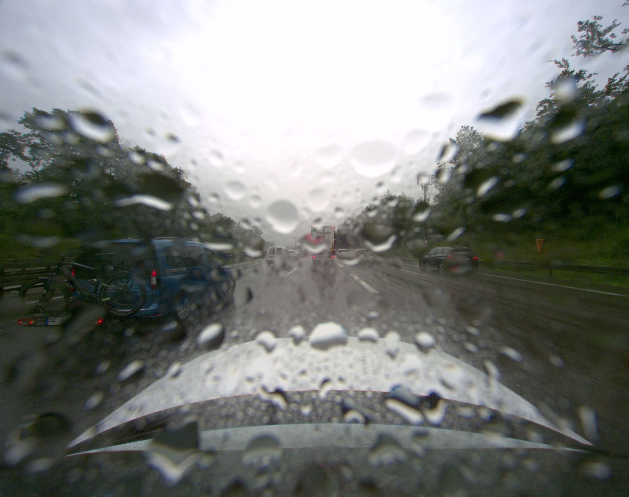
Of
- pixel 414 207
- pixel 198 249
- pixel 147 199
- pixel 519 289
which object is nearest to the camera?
pixel 198 249

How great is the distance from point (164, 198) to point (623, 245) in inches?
2778

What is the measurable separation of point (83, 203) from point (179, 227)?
25.6m

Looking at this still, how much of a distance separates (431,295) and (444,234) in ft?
186

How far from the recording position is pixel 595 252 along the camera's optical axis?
1280cm

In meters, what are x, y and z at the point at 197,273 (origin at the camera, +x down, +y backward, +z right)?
(0.61, -5.61, -2.89)

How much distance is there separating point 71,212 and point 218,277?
171 ft

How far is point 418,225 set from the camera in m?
67.4

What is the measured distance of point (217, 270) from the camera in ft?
22.1

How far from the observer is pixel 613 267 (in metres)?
9.35

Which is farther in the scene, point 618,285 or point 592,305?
point 618,285

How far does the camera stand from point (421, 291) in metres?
8.32

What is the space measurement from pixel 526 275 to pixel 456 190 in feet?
67.4

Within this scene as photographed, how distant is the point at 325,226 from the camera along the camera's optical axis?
25144 millimetres

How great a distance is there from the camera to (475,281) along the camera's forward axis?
402 inches

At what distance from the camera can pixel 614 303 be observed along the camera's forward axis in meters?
6.20

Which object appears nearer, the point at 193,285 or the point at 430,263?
the point at 193,285

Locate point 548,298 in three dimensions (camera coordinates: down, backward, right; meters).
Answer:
(1.48, -6.84, 6.67)

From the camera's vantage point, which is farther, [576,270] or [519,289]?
[576,270]

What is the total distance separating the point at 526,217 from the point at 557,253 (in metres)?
19.0

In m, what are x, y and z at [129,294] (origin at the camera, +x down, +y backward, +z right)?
(0.71, -3.55, -2.85)

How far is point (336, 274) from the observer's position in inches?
987

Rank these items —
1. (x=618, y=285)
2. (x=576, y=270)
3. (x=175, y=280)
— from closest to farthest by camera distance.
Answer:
(x=175, y=280) → (x=618, y=285) → (x=576, y=270)
